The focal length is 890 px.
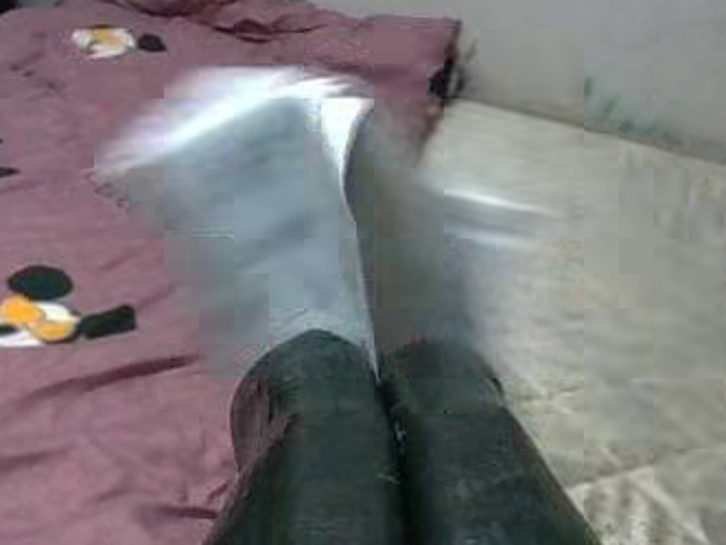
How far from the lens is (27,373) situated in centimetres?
64.8

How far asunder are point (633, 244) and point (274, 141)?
969 mm

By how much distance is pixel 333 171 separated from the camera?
116mm

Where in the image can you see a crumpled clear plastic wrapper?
(250, 180)

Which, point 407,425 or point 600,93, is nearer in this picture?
point 407,425

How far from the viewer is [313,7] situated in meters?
1.362

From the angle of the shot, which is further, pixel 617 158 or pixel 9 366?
pixel 617 158

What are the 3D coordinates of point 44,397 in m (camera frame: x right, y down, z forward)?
(-0.230, 0.090, 0.625)

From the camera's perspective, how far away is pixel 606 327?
0.871 m

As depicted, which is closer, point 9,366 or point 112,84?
point 9,366

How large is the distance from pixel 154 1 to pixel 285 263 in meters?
1.345

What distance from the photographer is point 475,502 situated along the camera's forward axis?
65 millimetres

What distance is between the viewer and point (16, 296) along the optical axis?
29.01 inches

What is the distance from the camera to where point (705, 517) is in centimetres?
66.1

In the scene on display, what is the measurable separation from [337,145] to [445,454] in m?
0.058

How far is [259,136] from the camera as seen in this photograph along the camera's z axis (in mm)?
118

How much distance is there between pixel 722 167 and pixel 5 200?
0.947 m

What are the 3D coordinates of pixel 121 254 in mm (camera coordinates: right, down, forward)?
(-225, -16, 820)
